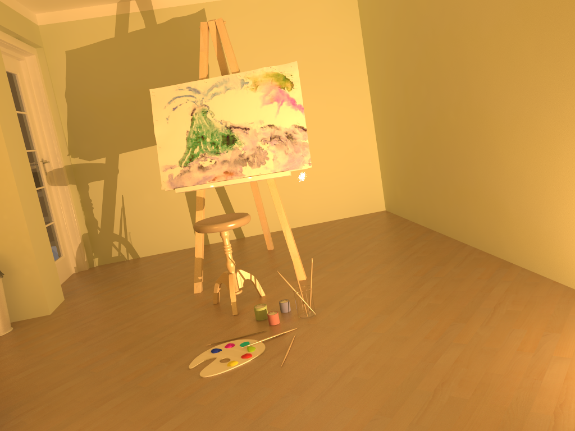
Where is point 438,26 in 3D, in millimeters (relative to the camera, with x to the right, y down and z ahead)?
(1020, -1282, 3369)

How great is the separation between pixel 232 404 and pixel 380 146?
3582 mm

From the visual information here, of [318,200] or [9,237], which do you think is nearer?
[9,237]

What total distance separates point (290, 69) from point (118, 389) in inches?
87.1

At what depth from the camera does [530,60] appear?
2.49 metres

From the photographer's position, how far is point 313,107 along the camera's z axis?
16.4ft

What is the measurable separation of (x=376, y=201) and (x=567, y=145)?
9.60ft

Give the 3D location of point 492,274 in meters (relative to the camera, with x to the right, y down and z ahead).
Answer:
(1.19, 0.34, 2.89)

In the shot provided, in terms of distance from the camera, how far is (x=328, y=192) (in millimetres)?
5149

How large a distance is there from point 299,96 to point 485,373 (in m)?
2.11

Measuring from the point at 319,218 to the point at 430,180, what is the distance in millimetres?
1478

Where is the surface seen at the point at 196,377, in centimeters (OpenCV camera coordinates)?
(-41, 73, 223)

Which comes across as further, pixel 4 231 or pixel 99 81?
pixel 99 81

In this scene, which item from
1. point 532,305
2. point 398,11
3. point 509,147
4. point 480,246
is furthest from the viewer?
point 398,11

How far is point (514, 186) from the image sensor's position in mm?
2840

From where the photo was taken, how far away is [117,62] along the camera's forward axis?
468 cm

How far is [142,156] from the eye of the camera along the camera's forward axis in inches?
190

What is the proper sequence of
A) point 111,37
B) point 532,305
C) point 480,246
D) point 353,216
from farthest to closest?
point 353,216 > point 111,37 > point 480,246 > point 532,305

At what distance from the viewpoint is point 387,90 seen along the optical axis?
4.54 metres

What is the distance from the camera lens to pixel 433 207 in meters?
4.01

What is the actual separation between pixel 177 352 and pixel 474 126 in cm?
223

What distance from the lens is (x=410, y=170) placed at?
4.36 meters

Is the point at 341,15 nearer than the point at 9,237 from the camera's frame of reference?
No
